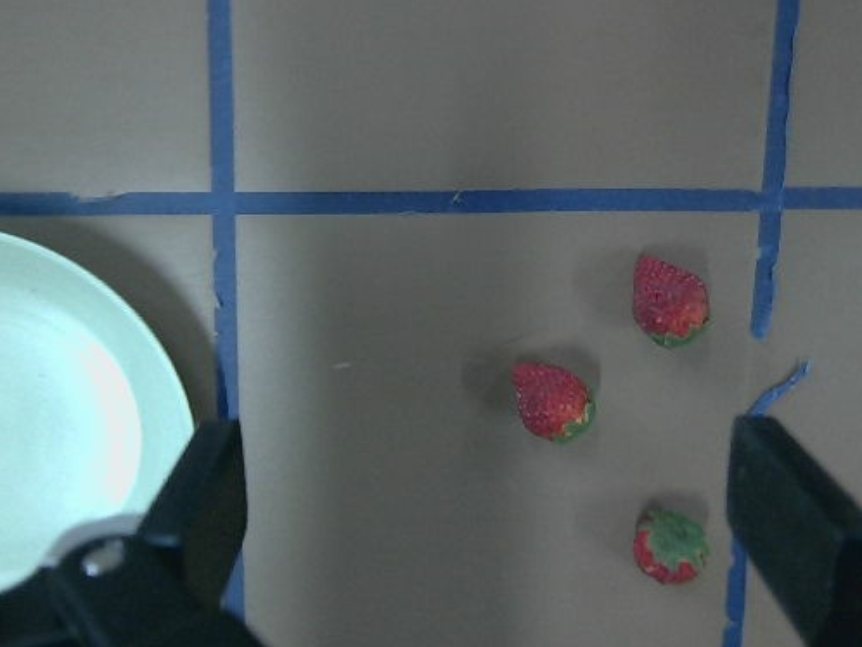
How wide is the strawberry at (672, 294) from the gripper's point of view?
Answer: About 2.9 centimeters.
